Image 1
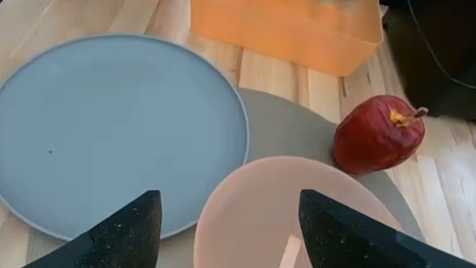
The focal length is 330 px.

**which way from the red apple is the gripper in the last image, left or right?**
left

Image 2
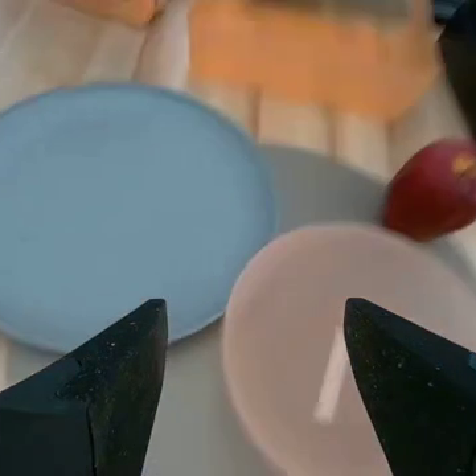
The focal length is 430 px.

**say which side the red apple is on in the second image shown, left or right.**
right

